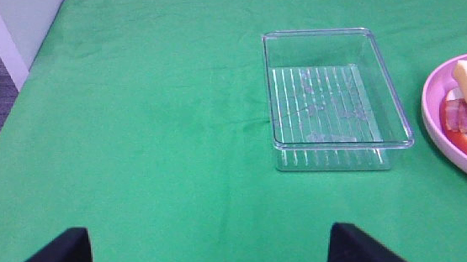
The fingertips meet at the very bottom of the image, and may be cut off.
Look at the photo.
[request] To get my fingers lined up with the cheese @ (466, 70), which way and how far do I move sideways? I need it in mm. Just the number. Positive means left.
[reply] -284
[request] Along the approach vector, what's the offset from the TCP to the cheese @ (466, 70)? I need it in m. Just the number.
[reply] 0.345
